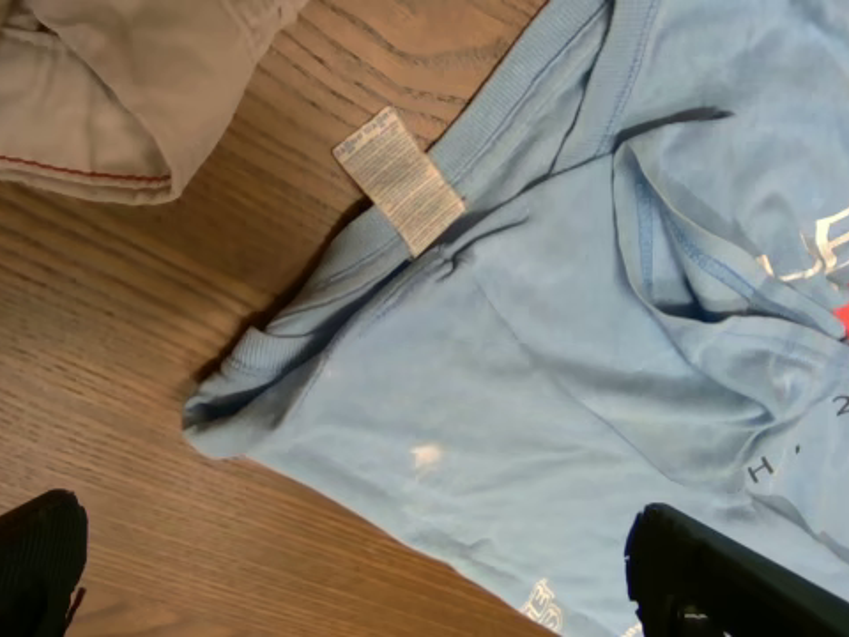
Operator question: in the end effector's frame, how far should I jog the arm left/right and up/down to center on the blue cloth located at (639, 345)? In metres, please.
0.124 right and 0.049 down
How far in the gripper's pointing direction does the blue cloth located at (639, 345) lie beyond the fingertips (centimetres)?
15.2
